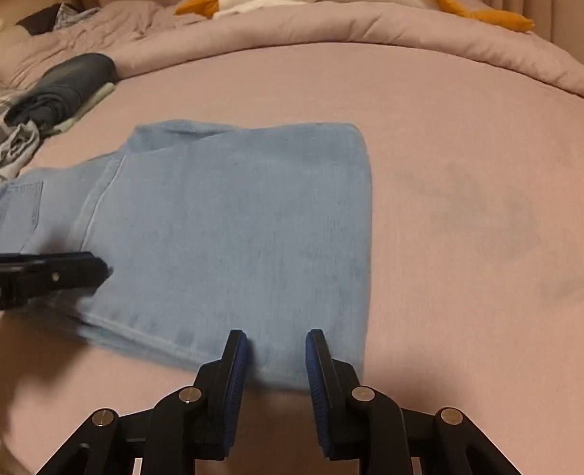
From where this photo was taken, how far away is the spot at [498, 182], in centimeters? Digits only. 19.2
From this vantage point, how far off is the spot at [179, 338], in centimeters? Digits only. 13.6
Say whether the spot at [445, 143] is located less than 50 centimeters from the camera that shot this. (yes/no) Yes
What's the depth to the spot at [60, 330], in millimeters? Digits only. 142
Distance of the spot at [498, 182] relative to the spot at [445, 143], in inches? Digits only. 2.3
